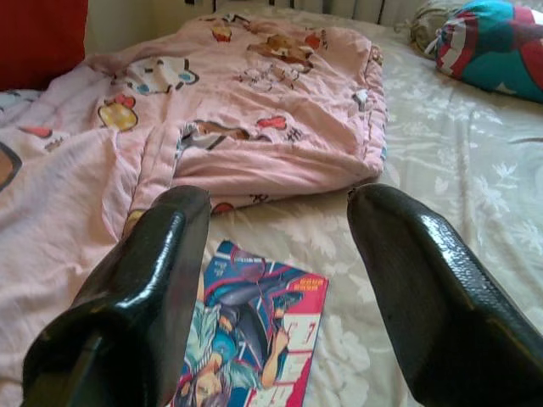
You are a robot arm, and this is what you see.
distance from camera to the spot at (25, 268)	352 mm
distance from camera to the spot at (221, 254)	418 mm
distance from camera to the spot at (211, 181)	479 mm
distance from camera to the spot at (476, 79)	912 mm
